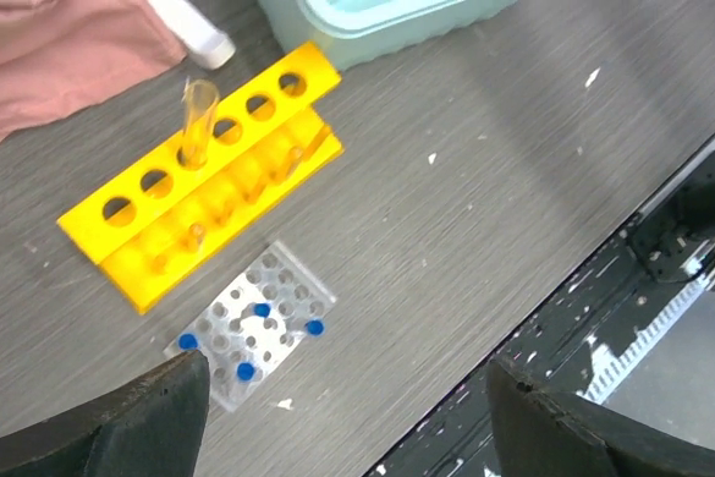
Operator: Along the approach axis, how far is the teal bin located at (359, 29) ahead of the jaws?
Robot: 29.3 cm
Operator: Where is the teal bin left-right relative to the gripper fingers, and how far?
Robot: 0.7 cm right
